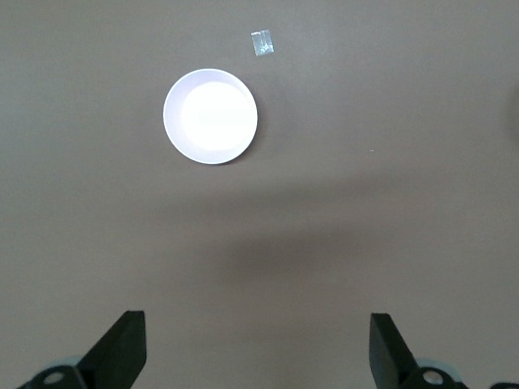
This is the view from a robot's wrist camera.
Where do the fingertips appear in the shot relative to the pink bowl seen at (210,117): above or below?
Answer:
Below.
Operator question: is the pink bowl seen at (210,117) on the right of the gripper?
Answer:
No.
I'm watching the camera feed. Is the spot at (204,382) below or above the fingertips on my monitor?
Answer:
Below.
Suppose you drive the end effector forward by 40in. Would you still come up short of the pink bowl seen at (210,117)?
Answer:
No.
